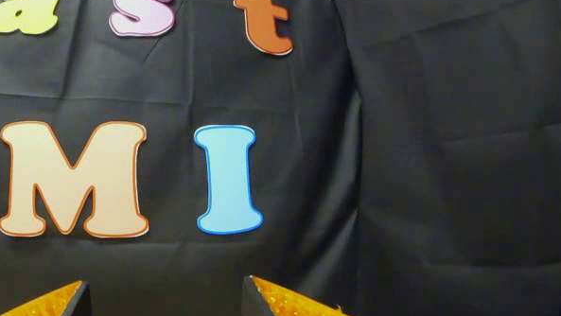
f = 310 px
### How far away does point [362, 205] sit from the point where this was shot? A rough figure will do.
Roughly 0.93 metres

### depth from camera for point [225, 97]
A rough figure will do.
Roughly 0.74 metres

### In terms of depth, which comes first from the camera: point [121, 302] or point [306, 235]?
Point [121, 302]

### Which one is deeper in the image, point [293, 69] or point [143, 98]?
Point [293, 69]

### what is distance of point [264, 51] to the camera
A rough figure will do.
Roughly 0.82 metres

